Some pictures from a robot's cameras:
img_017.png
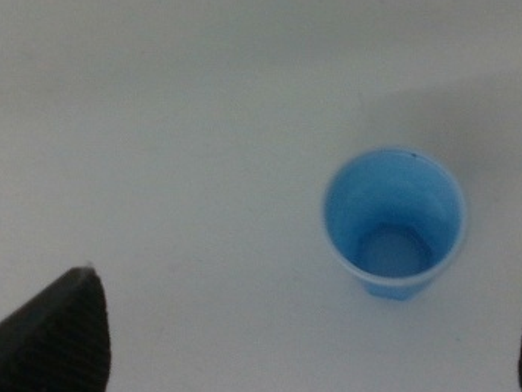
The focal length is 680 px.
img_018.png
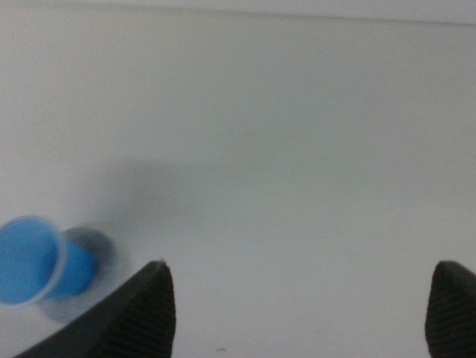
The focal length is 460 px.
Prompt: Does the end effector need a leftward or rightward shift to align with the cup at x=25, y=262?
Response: left

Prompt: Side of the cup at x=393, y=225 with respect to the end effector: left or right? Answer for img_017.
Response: right

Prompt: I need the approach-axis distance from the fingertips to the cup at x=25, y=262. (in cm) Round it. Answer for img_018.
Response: 23

